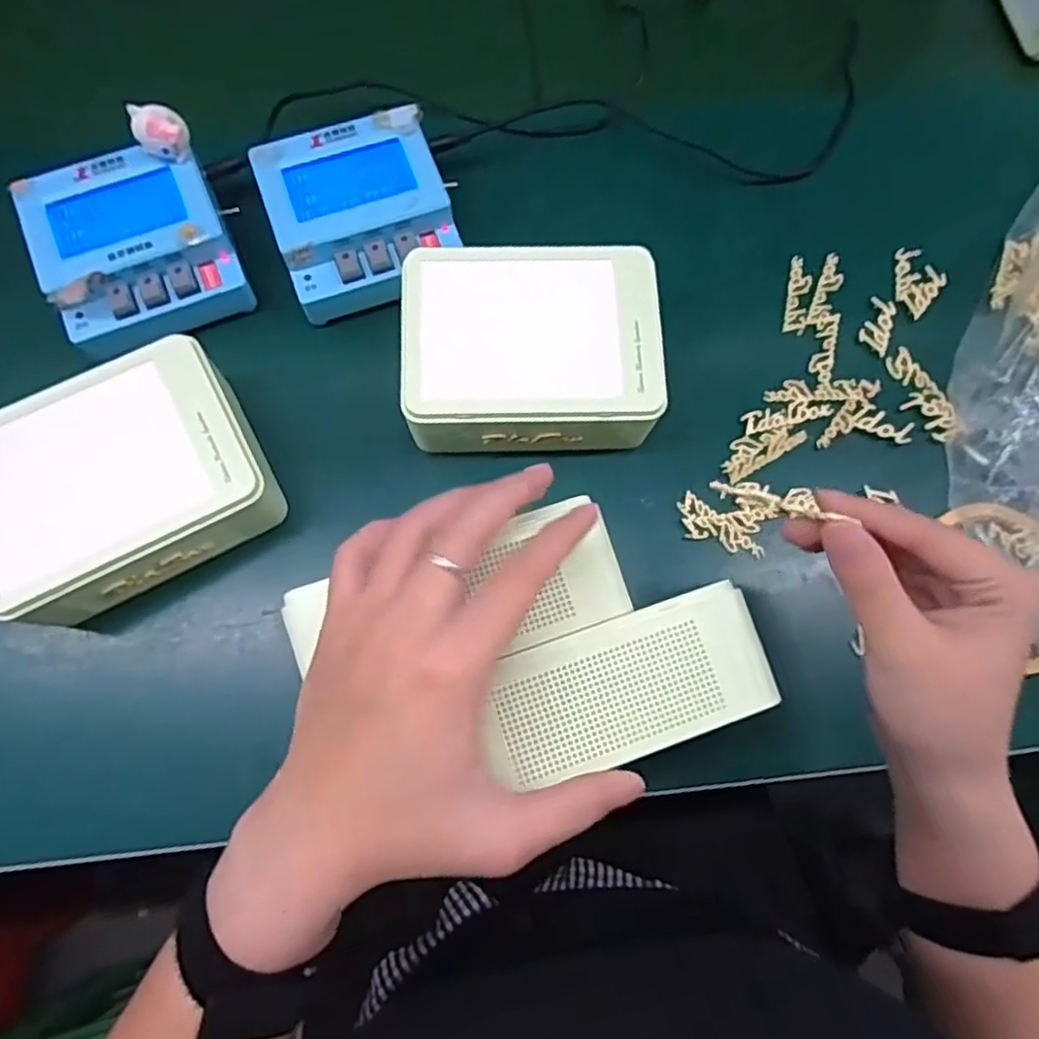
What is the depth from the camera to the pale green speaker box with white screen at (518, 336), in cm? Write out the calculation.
Edges: (400, 349), (664, 349)
Actual size parallel to the image plane ≈ 15.0 cm
Apparent size = 664 - 400 = 264 px
Focal length ≈ 680 px
Distance = focal length · actual size / apparent size = 680 · 15.0 / 264 = 38.6 cm
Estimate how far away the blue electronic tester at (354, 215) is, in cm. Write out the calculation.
Edges: (328, 126), (387, 304)
Actual size parallel to the image plane ≈ 11.2 cm
Apparent size = √((387 - 328)² + (304 - 126)²) = 188 px
Distance = focal length · actual size / apparent size = 680 · 11.2 / 188 = 40.5 cm
